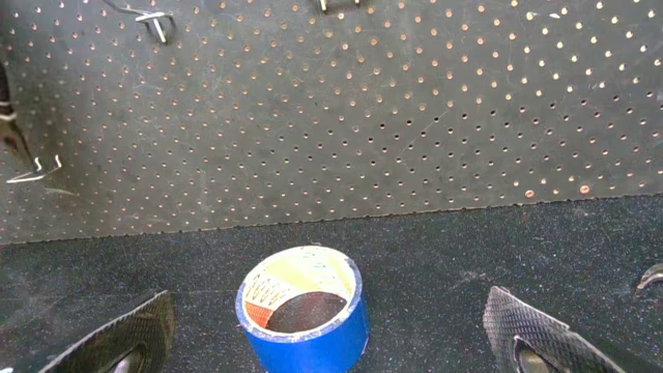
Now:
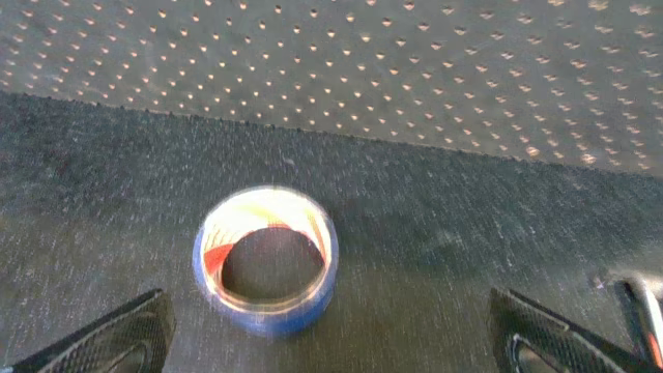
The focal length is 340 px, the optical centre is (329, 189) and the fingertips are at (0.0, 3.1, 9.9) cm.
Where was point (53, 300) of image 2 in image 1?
out of view
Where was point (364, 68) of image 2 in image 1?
[361, 153]
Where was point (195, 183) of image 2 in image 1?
[238, 272]
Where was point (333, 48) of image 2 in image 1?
[334, 143]
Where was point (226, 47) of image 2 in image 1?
[257, 161]
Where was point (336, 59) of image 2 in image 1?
[338, 151]
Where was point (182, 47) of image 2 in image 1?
[226, 168]
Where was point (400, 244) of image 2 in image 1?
[426, 286]
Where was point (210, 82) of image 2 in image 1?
[248, 193]
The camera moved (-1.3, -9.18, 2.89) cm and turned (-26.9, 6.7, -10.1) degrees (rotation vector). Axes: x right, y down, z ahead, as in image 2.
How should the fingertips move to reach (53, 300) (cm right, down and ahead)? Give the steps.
Match in image 1: out of view, so can't triangulate
Depth ≈ 24.2 cm
Right of the camera ≈ -19.9 cm
Down from the camera ≈ 8.0 cm
Offset = (right, down, depth) − fingertips = (-19.9, 8.0, 24.2) − (0.0, 3.1, 9.9) = (-19.9, 4.9, 14.3) cm
Would the fingertips close on that exact spot? no
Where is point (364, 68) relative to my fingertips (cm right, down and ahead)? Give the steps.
Match in image 1: (361, 153)
Lens distortion: small
Without the rotation = (361, 153) rotated by (26.9, -6.7, 10.1) degrees = (345, -26)
Shift in y = -26 − 68 = -94 px
Pixels from centre = -26 − 189 = -215 px
Depth = (focal length × move down − pixels from centre × move ahead) / shift = (340 × (-9.18) − (-215) × 2.89) / (-94) = (-3121.2 − (-621.35)) / (-94) = -2499.85 / (-94) = 26.6 cm
Right of the camera = (x − centre x) × depth / focal length = (364 − 329) × 26.6 / 340 = 2.7 cm
Down from the camera = (y − centre y) × depth / focal length = (68 − 189) × 26.6 / 340 = -9.5 cm
Offset = (right, down, depth) − fingertips = (2.7, -9.5, 26.6) − (0.0, 3.1, 9.9) = (2.7, -12.6, 16.7) cm
Would the fingertips close on that exact spot? no
